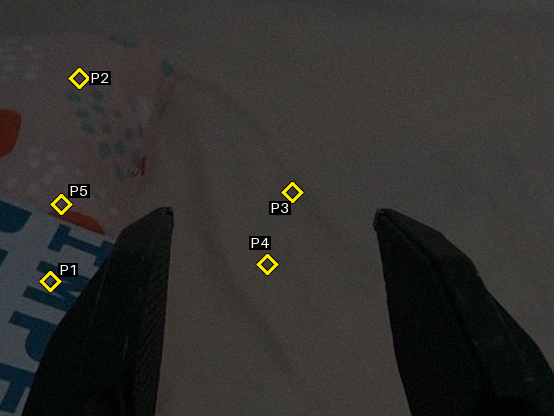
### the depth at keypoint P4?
50.2 cm.

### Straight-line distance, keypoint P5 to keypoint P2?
16.5 cm.

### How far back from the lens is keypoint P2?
47.7 cm.

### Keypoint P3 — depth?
56.7 cm.

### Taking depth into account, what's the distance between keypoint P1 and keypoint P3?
30.3 cm.

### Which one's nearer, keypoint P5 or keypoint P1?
Keypoint P1.

